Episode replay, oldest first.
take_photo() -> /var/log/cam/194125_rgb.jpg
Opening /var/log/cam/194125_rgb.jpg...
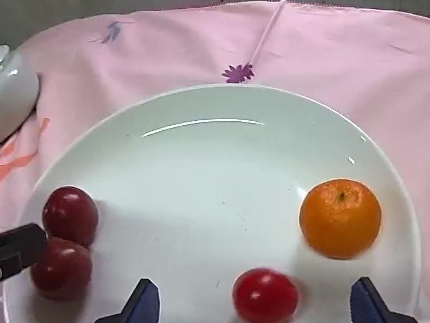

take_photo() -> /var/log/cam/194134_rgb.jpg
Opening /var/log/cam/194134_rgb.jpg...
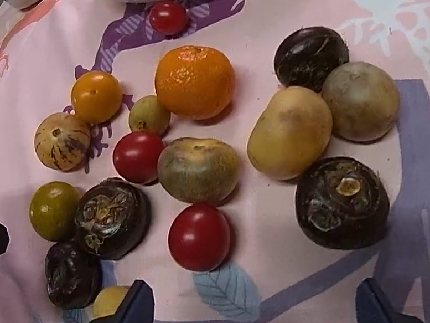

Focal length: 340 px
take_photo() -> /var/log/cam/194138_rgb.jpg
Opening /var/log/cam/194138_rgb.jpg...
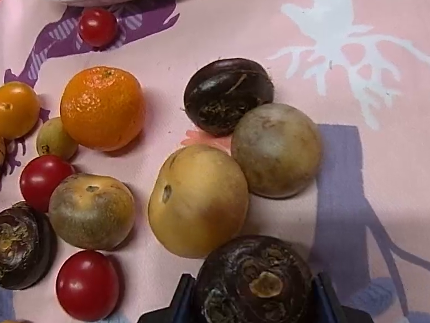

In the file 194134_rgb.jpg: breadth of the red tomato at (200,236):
3 cm
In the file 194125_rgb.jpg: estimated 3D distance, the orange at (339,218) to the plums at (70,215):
16 cm
